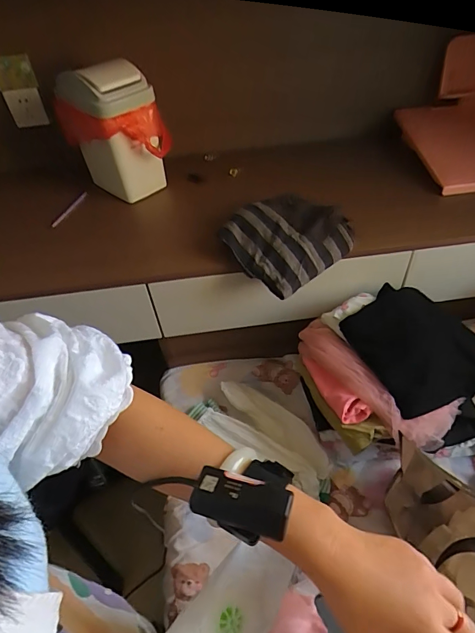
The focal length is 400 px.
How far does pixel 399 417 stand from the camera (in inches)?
28.55

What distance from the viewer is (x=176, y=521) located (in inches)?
31.57

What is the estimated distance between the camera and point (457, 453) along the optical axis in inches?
34.12

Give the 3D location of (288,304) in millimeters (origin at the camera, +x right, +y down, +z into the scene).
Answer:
(120, -27, 925)

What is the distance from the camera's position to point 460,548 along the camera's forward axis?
0.53 m

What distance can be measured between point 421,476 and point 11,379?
32.64 inches

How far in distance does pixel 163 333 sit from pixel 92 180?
44.3 cm

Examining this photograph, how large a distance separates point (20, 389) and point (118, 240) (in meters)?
0.85

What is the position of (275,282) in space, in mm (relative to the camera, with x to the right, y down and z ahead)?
(76, -66, 781)

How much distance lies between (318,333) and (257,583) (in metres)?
0.56

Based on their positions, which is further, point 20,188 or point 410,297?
point 20,188

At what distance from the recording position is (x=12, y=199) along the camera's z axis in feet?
3.65

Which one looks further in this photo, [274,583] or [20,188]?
[20,188]

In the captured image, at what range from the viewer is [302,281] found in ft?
2.58

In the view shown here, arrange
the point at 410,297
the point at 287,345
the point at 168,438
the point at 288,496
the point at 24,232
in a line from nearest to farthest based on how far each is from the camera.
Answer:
1. the point at 288,496
2. the point at 168,438
3. the point at 410,297
4. the point at 287,345
5. the point at 24,232

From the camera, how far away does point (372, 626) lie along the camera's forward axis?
0.26 m

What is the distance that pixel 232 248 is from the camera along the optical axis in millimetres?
823

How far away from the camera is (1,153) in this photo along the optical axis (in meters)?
1.08

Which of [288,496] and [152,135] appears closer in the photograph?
[288,496]

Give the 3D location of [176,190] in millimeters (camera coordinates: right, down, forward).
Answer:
(-152, -317, 1033)

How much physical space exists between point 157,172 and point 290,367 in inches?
23.45

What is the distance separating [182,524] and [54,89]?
0.97 m

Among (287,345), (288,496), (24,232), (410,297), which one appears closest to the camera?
(288,496)
